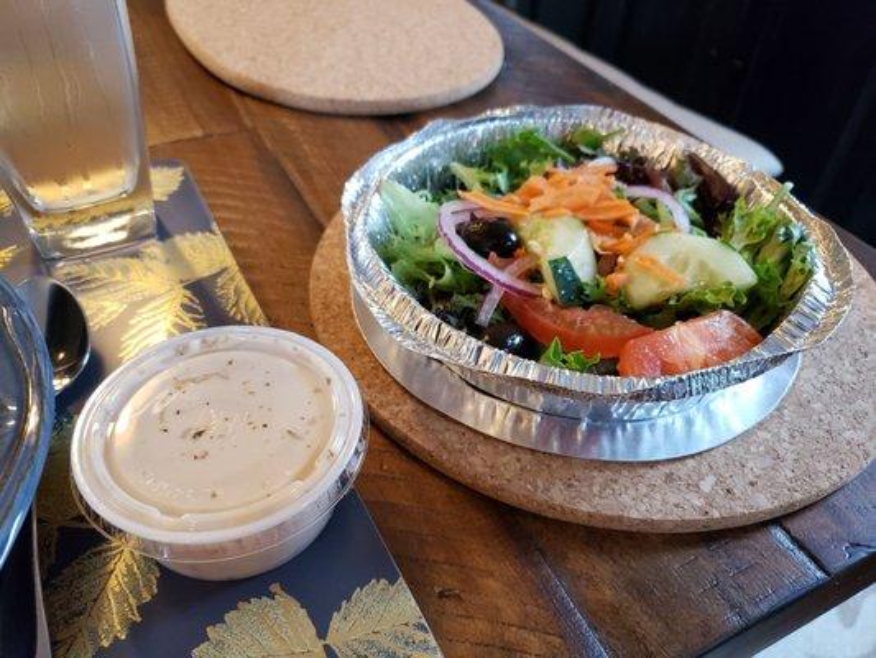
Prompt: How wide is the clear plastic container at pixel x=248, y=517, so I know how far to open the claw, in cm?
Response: About 7 cm.

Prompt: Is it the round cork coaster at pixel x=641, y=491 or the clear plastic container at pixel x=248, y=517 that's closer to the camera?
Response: The clear plastic container is in front.

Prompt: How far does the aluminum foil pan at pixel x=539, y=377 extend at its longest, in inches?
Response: Maybe 7 in.

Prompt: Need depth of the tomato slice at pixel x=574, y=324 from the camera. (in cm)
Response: Roughly 42 cm from the viewpoint.

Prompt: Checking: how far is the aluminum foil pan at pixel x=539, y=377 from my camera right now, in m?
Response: Looks like 0.38 m.

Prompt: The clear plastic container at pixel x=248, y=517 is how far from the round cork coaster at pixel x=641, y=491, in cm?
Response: Around 13 cm.

